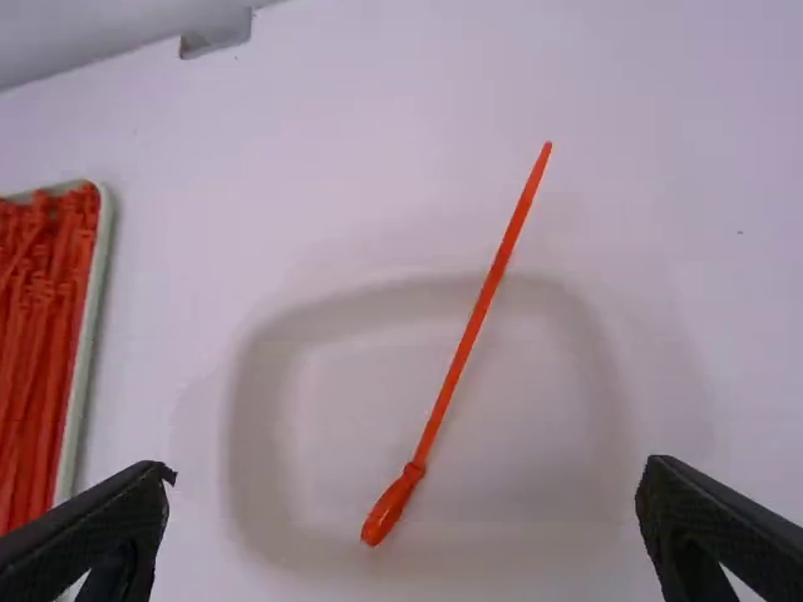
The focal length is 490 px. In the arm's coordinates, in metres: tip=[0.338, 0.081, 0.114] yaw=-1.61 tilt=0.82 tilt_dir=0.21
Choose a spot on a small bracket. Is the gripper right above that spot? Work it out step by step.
Small bracket: pixel (213, 38)
Spot straight below the gripper: (489, 481)
Gap right in the image ≈ -0.204 m
Gap up in the image ≈ 0.341 m
Image right, in the arm's axes = (cos(yaw), sin(yaw)) = (cos(-1.61), sin(-1.61)) = (-0.039, -0.999)
Image up, in the arm's axes = (-sin(yaw), cos(yaw)) = (0.999, -0.039)
Move = gap right × image right + gap up × image up = -0.204 × (-0.039, -0.999) + 0.341 × (0.999, -0.039) = (0.349, 0.190) m
Target = tip + move = (0.338, 0.081) + (0.349, 0.190) = (0.687, 0.271) m
Distance to move = √(0.349² + 0.190²) = 0.397 m
Lined up (within 0.02 m)? 0.397 ≥ 0.02, so no
